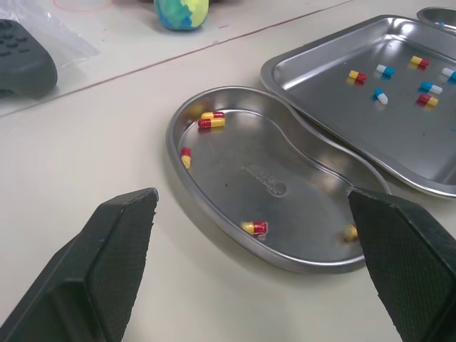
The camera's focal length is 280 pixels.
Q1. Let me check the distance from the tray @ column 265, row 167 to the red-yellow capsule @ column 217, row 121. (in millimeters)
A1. 60

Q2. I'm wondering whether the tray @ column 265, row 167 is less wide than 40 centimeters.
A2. yes

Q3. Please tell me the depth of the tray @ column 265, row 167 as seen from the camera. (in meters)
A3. 0.217

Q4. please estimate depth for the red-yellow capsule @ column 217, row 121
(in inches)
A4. 9.5

